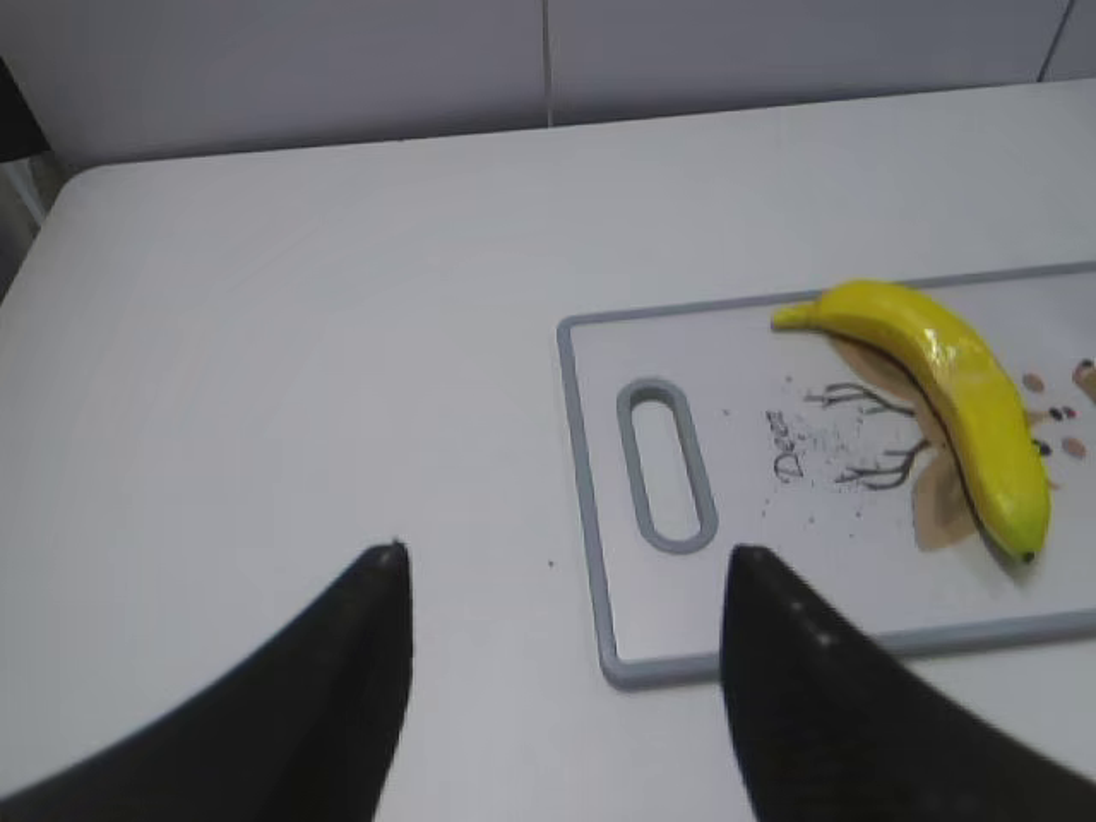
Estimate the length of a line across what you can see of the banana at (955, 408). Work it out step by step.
Real size: about 16.3 cm
Opposite edges: (831, 289), (1049, 498)
Apparent size = sqrt((1049 - 831)^2 + (498 - 289)^2) = 302 px
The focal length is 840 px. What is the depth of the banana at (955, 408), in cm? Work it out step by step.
Depth = focal length * real size / apparent size = 840 * 16.3 / 302 = 45.3 cm
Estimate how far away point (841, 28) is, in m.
0.662
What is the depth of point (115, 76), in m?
0.632
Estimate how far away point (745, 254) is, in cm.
56.7
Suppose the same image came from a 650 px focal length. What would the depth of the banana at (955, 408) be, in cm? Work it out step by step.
Depth = focal length * real size / apparent size = 650 * 16.3 / 302 = 35.1 cm
